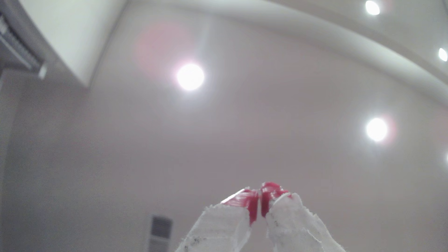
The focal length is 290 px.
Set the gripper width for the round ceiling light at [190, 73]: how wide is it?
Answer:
In reality, the round ceiling light at [190, 73] is 11.5 cm wide.
